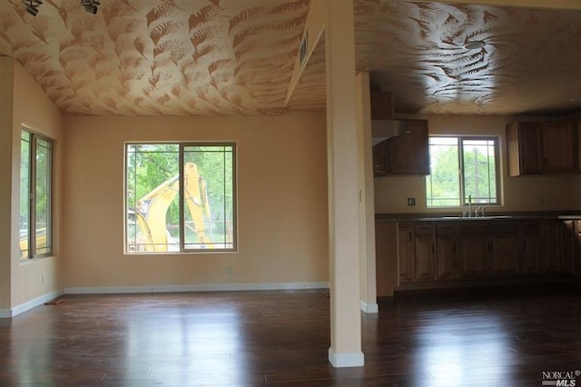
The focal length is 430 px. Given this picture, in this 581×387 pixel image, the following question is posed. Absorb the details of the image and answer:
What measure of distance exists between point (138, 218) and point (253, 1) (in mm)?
3501

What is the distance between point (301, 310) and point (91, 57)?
3.36 meters

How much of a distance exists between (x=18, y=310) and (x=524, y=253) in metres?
6.01

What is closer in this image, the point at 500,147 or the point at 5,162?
the point at 5,162

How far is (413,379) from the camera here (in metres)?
2.68

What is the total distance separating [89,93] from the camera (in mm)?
5090

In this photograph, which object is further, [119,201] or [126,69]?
[119,201]

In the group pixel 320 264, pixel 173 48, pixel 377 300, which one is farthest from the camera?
pixel 320 264

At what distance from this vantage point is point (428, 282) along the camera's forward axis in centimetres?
543

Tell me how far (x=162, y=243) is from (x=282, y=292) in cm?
176

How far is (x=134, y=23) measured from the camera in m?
3.77

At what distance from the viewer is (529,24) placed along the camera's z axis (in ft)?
11.0

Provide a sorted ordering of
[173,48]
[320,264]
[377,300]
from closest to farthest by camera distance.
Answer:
[173,48]
[377,300]
[320,264]

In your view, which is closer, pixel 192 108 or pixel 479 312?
pixel 479 312

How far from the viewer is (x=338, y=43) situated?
9.67ft

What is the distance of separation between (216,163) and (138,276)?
1.83m

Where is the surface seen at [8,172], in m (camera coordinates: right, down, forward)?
(-2.90, -0.22, 4.45)

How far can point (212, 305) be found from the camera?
4836mm

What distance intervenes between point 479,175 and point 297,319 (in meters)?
3.72

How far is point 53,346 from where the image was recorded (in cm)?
344

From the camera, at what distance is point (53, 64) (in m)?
4.50

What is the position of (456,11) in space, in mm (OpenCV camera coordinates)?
(1205, -1323, 3146)

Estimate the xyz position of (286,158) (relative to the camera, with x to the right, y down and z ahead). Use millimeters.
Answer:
(-56, -479, 5934)
